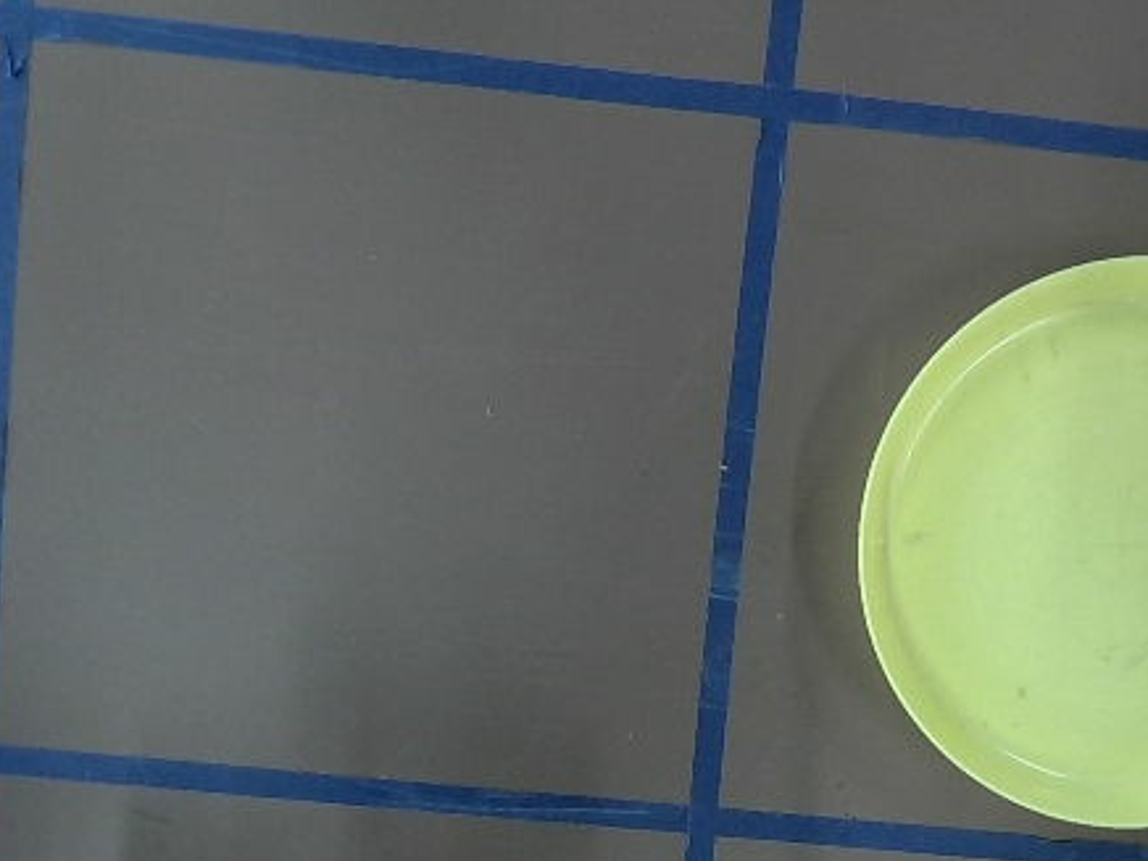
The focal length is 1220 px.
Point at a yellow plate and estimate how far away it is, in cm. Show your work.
Pixel: (1141, 551)
Edges: (1138, 259), (1138, 825)
Span in the image = 825 - 259 = 566 px
True span ≈ 18.4 cm
Distance = focal length * true span / span in the image = 1220 * 18.4 / 566 = 39.7 cm
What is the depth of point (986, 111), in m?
0.393
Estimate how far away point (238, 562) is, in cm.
39.9
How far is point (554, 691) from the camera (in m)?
0.407
